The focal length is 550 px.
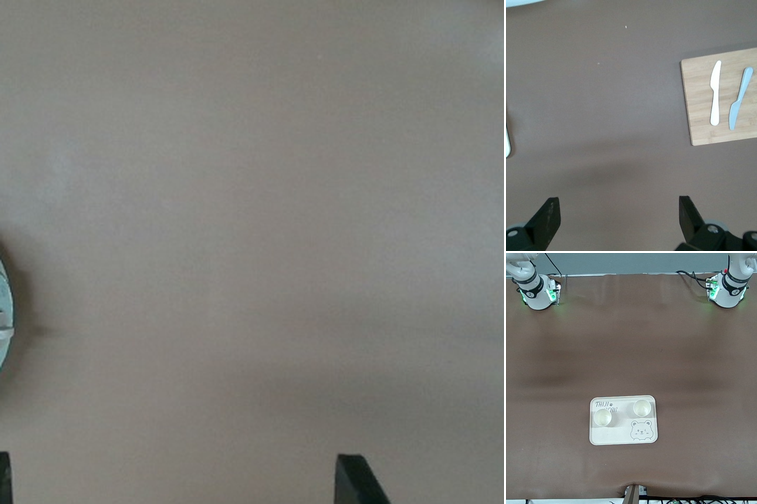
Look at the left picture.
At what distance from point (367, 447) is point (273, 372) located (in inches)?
5.49

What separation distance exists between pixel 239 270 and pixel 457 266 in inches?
9.77

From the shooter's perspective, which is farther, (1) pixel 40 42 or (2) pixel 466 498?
(2) pixel 466 498

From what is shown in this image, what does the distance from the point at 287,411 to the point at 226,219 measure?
22.9 centimetres

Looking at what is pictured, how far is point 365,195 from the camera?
0.633m

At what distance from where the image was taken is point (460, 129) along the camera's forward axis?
642mm

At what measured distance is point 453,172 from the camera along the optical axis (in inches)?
25.27

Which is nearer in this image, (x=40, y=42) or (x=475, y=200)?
(x=40, y=42)

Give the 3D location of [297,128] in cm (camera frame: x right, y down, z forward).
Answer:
(4.9, -13.8, 62.7)

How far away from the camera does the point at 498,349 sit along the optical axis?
25.46 inches

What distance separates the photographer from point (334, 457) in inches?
24.83

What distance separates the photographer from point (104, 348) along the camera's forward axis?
0.609 meters

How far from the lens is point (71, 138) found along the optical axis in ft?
1.985

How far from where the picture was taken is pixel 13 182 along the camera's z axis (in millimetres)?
600

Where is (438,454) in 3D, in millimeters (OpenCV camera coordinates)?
(214, 234, 641)

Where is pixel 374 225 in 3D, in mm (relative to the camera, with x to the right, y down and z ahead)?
(136, -30, 634)

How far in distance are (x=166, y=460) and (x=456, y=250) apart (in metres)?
0.407

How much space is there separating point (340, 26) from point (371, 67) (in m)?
0.057

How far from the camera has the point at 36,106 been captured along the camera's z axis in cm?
60.2

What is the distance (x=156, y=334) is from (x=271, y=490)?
22.4cm
